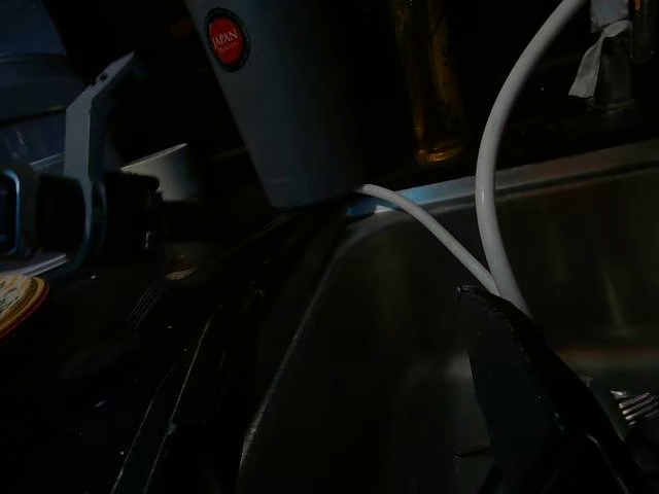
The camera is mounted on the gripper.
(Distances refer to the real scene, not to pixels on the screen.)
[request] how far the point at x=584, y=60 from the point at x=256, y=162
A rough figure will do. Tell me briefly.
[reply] approx 30 centimetres
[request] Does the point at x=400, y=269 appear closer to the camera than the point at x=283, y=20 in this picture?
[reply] Nope.
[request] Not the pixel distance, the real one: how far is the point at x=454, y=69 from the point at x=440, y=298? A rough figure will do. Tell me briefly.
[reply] approx 22 centimetres
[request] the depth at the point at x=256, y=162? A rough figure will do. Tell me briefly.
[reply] 41 centimetres, roughly.
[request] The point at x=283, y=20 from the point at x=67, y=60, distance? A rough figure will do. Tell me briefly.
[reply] Approximately 31 centimetres.
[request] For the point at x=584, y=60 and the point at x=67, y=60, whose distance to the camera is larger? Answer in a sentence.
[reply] The point at x=67, y=60, it's more distant.
